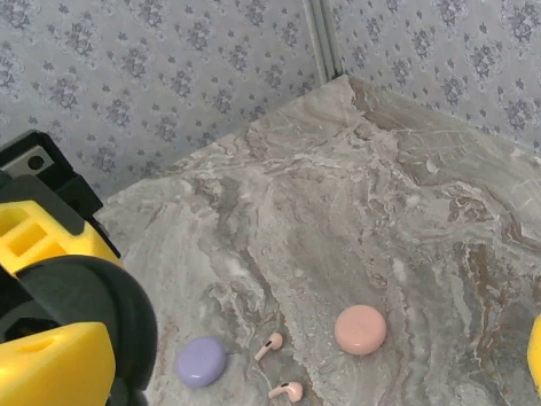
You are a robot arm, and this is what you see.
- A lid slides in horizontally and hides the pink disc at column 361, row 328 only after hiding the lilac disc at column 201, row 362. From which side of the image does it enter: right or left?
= left
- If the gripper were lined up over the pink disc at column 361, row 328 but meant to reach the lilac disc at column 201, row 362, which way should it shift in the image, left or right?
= left
